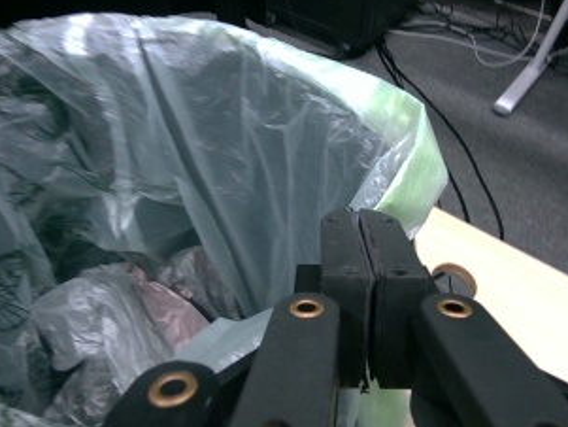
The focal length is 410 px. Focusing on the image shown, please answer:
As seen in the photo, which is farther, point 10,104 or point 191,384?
point 10,104

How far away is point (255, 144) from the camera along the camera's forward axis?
0.22 meters

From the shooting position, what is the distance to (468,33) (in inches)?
74.35

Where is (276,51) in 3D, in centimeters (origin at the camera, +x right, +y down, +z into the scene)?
(-0.3, -7.8, 19.9)

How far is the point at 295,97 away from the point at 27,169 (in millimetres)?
144

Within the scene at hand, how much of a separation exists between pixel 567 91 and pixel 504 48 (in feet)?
1.16

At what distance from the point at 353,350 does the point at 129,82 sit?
198mm

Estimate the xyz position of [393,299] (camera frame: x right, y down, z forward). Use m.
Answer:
(0.020, 0.016, 0.075)

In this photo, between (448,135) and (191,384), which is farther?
(448,135)

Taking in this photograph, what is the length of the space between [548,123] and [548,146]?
13.6 centimetres

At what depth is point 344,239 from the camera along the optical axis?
92mm

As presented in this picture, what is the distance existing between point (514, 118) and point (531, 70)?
298mm

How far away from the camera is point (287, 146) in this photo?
0.20m

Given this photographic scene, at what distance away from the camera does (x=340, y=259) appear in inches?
3.25

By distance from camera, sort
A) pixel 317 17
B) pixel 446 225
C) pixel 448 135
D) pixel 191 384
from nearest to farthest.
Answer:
pixel 191 384 → pixel 446 225 → pixel 448 135 → pixel 317 17

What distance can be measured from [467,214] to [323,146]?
121.2 centimetres

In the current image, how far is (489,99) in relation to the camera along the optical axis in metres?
1.59

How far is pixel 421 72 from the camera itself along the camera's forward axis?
170.1 centimetres

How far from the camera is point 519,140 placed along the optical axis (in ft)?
4.76

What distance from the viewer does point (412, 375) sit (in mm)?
73

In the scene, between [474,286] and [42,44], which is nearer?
[42,44]

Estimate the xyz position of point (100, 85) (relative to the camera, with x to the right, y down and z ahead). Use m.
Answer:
(-0.095, -0.067, 0.223)

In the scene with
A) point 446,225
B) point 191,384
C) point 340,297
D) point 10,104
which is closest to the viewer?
point 191,384
